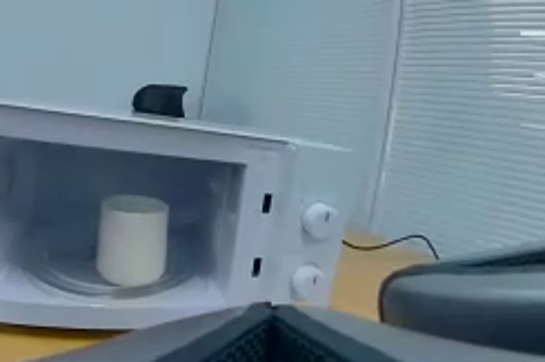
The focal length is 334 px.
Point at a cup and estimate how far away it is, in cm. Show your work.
Position in the image: (132, 238)
Opposite edges: (98, 242), (168, 242)
Apparent size = 168 - 98 = 70 px
Real size ≈ 8.3 cm
Distance = focal length × real size / apparent size = 334 × 8.3 / 70 = 39.6 cm
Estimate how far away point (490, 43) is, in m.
0.85
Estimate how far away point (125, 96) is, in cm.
185.2
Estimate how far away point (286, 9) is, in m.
1.51
